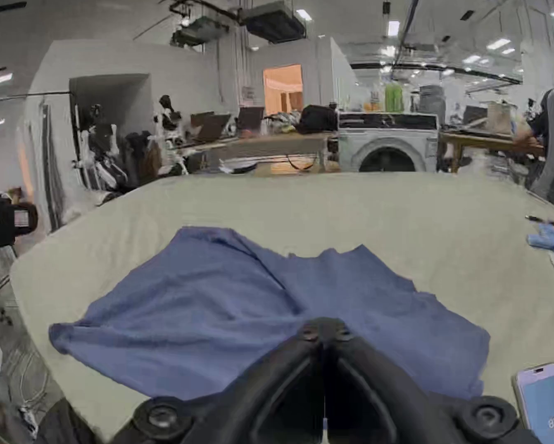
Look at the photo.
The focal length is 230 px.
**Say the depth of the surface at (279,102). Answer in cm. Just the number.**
598.4

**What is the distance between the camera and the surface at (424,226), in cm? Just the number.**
46.1

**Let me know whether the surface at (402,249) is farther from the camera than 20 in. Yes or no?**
No.

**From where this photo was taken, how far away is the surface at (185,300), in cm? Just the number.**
33.6

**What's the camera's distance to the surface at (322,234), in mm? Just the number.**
500

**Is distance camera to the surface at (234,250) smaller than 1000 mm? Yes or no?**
Yes.

